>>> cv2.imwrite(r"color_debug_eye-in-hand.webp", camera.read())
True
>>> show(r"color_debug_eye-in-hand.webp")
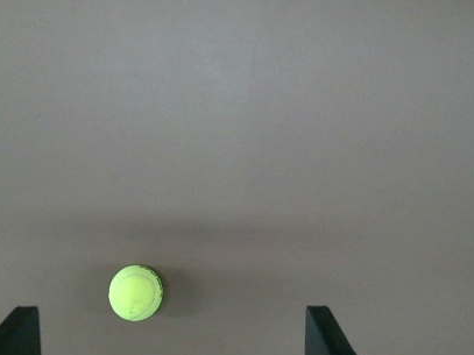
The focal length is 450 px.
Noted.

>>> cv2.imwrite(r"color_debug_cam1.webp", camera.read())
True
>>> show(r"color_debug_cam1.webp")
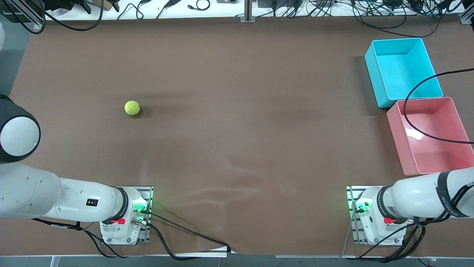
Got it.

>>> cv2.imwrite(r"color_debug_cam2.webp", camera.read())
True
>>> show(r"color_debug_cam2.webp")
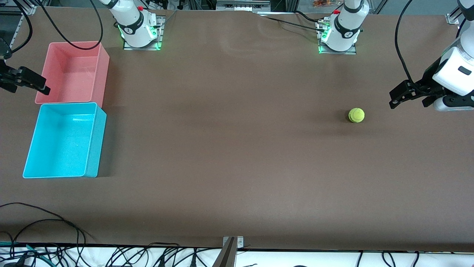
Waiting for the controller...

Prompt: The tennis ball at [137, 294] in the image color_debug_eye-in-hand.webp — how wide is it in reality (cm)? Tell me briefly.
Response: My estimate is 6.7 cm.

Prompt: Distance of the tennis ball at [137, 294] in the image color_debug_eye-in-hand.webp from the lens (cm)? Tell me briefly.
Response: Close to 54.7 cm.

